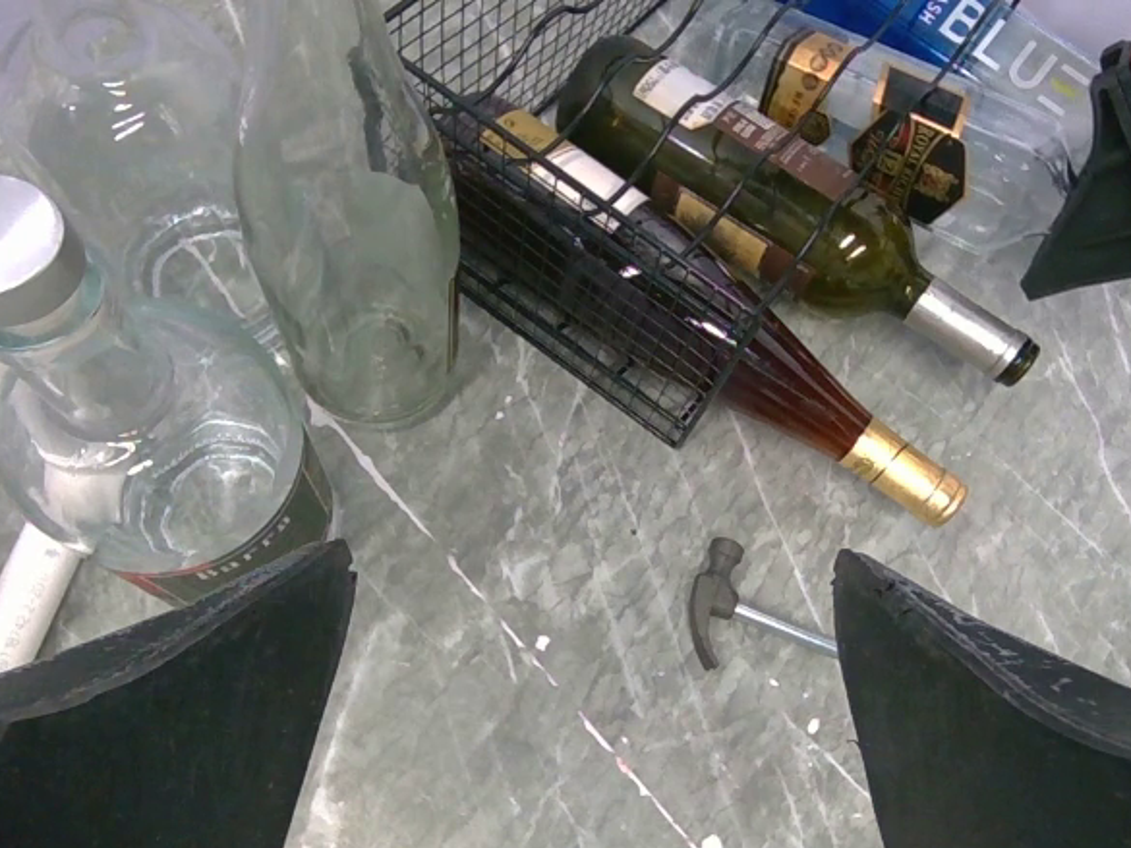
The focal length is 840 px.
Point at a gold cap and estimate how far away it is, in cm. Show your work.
Position in the image: (890, 464)
Edges: (856, 440), (956, 513)
Span in pixels = √((956 - 856)² + (513 - 440)²) = 124 px
Real span ≈ 6.3 cm
Distance = focal length × real span / span in pixels = 840 × 6.3 / 124 = 42.7 cm
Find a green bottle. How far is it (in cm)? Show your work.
Position in the image: (857, 275)
Edges: (571, 76), (1027, 370)
Span in pixels = √((1027 - 571)² + (370 - 76)²) = 543 px
Real span ≈ 29.0 cm
Distance = focal length × real span / span in pixels = 840 × 29.0 / 543 = 44.9 cm
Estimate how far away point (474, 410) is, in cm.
44.4
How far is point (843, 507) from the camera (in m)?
0.47
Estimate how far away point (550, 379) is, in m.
0.46
